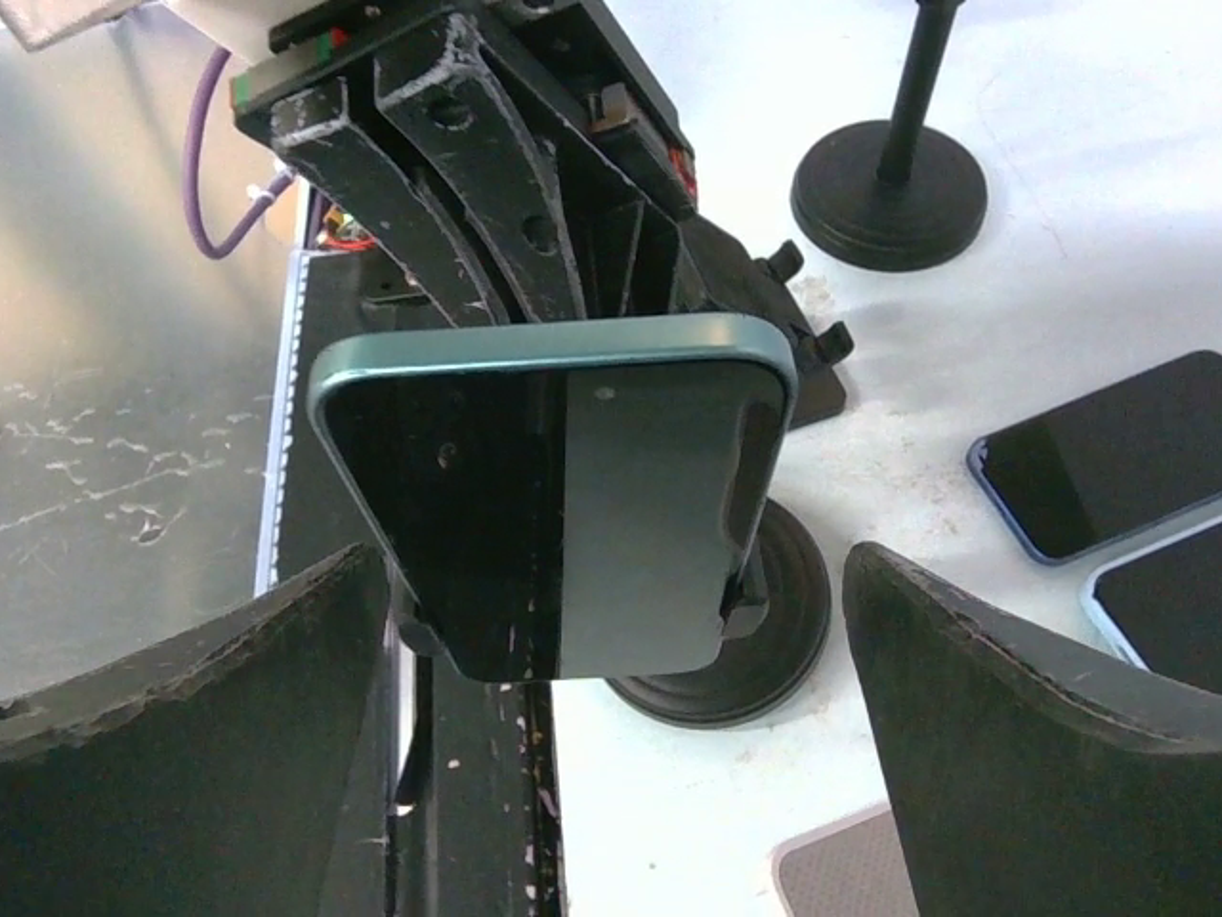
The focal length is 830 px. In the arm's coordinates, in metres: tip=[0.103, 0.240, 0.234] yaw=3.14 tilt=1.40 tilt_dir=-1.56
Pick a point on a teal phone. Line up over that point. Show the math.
Teal phone: pixel (562, 497)
Going straight down, the gripper lands at: (631, 643)
Error right in the picture ≈ -0.007 m
Error up in the picture ≈ 0.006 m
Picture right, in the arm's axes = (cos(yaw), sin(yaw)) = (cos(3.14), sin(3.14)) = (-1.000, 0.002)
Picture up, in the arm's axes = (-sin(yaw), cos(yaw)) = (-0.002, -1.000)
Move = error right · picture right + error up · picture up = -0.007 · (-1.000, 0.002) + 0.006 · (-0.002, -1.000) = (0.007, -0.006) m
New position = tip + move = (0.103, 0.240) + (0.007, -0.006) = (0.110, 0.234) m
Length of the move = √(0.007² + (-0.006)²) = 0.009 m
Lined up to begin with (within 0.02 m)? 0.009 < 0.02, so yes
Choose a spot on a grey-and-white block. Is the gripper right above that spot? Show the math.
Grey-and-white block: pixel (839, 870)
Going straight down, the gripper lands at: (631, 643)
Error right in the picture ≈ 0.052 m
Error up in the picture ≈ -0.045 m
Picture right, in the arm's axes = (cos(yaw), sin(yaw)) = (cos(3.14), sin(3.14)) = (-1.000, 0.002)
Picture up, in the arm's axes = (-sin(yaw), cos(yaw)) = (-0.002, -1.000)
Move = error right · picture right + error up · picture up = 0.052 · (-1.000, 0.002) + (-0.045) · (-0.002, -1.000) = (-0.052, 0.045) m
New position = tip + move = (0.103, 0.240) + (-0.052, 0.045) = (0.051, 0.285) m
Length of the move = √((-0.052)² + 0.045²) = 0.069 m
Lined up (within 0.02 m)? 0.069 ≥ 0.02, so no
